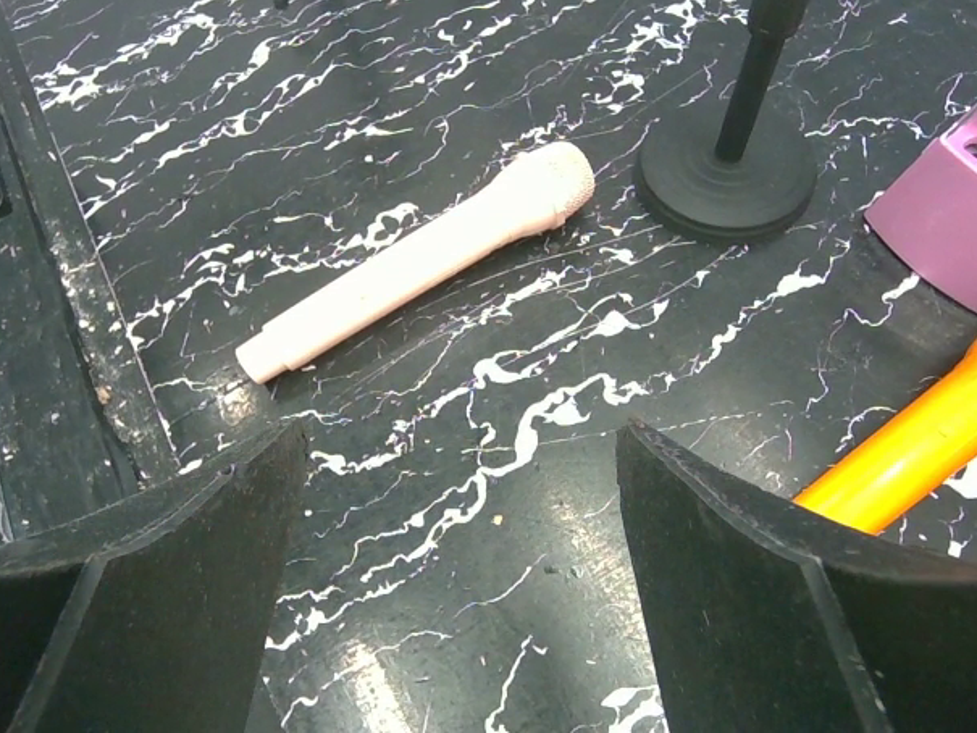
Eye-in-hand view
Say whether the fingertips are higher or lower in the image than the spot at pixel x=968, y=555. Higher.
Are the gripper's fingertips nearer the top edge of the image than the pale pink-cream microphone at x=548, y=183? No.
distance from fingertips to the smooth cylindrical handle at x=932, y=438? 255 millimetres.
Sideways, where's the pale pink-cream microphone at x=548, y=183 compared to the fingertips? Right 50 millimetres.
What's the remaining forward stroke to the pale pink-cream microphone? 231 millimetres.
